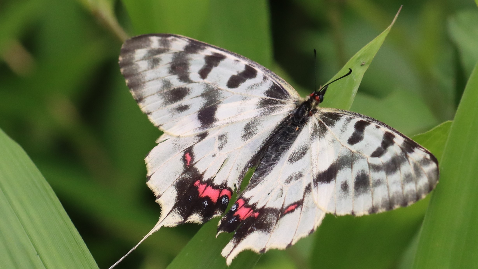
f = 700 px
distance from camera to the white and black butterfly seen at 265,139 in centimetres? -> It's roughly 13.4 cm from the lens.
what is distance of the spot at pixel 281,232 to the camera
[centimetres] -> Maybe 11.5 cm.
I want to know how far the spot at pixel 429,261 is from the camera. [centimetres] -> Around 10.1 cm.
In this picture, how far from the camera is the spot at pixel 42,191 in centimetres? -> It's about 11.8 cm away.
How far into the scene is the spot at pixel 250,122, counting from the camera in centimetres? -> 13.6 cm, roughly.
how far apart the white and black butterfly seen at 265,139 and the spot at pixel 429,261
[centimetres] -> It comes to 4.4 cm.
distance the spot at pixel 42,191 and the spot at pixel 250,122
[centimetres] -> Roughly 4.1 cm.
